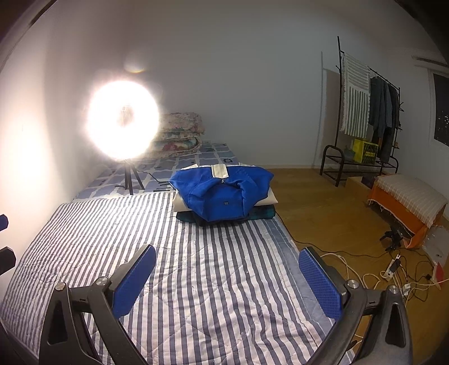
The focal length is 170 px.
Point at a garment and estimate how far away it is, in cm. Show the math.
Location: (217, 191)
Endpoints: (181, 196), (268, 188)
Size in pixels = √((268 − 181)² + (196 − 188)²) = 87 px
Physical size ≈ 26.5 cm
Depth = focal length × physical size ÷ size in pixels = 170 × 26.5 ÷ 87 = 51.8 cm
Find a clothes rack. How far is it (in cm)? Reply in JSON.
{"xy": [339, 173], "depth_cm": 150.3}
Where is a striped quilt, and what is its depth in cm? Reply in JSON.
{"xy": [226, 294], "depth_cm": 32.0}
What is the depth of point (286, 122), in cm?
179.0
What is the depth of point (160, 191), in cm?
75.7
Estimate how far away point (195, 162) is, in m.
1.104
